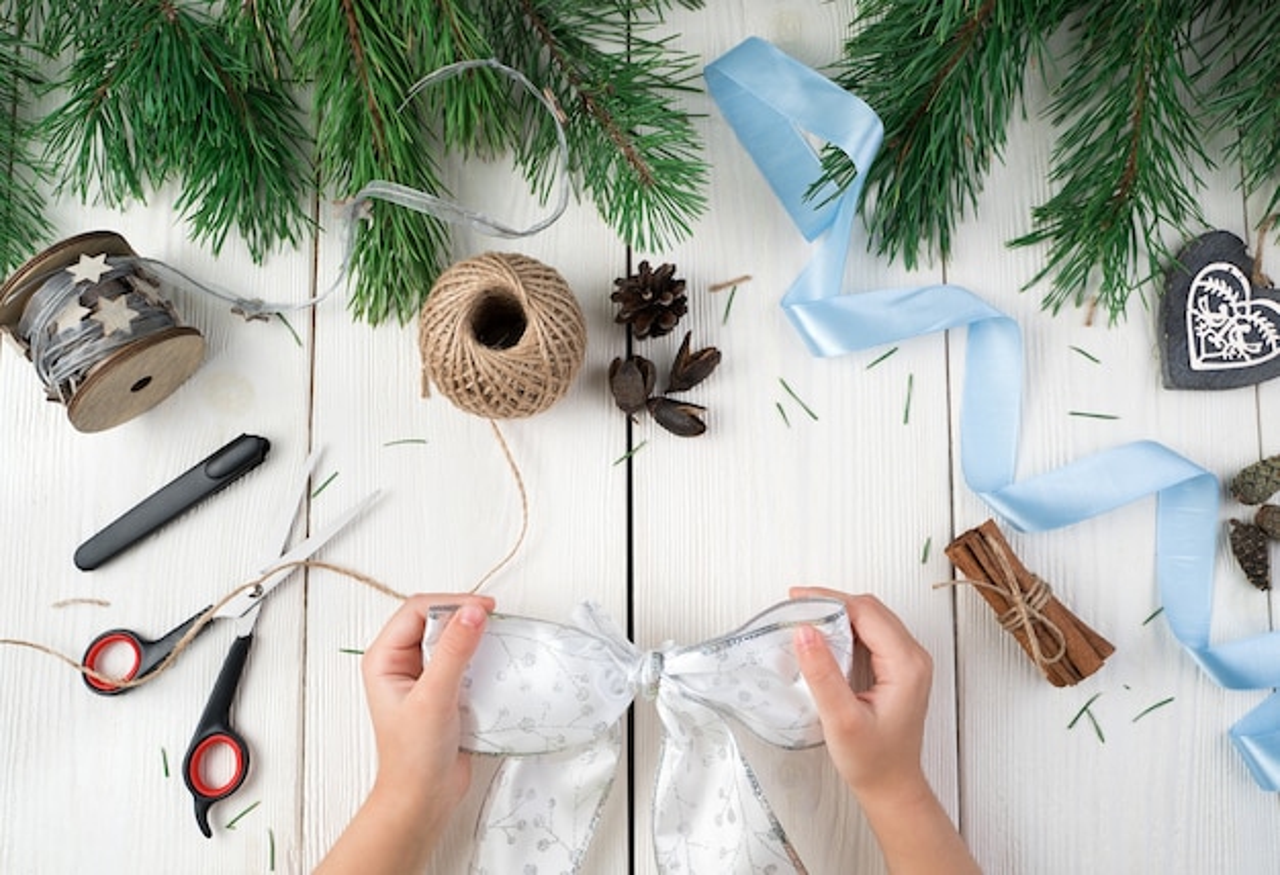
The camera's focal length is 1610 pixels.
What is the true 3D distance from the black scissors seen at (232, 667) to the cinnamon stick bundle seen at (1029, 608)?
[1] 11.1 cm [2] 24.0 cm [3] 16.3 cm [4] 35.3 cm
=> [4]
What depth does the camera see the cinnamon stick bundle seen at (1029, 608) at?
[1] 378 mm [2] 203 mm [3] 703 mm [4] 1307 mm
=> [3]
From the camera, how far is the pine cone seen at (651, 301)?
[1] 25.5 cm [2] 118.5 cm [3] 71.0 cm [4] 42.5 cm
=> [3]
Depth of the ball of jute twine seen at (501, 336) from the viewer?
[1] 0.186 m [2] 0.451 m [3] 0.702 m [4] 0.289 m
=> [3]
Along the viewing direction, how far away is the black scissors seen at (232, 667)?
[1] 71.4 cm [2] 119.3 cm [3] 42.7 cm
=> [1]
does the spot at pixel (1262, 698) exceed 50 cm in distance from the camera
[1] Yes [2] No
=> [1]
